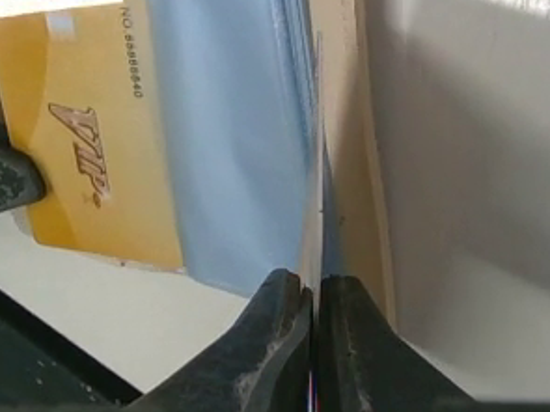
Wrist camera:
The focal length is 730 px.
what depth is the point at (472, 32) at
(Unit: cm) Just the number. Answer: 14.0
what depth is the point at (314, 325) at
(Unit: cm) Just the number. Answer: 12.4
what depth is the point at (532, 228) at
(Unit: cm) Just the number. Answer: 14.8
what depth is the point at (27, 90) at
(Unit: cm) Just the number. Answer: 21.8
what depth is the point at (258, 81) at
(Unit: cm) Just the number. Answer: 16.8
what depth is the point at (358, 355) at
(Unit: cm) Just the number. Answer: 9.6
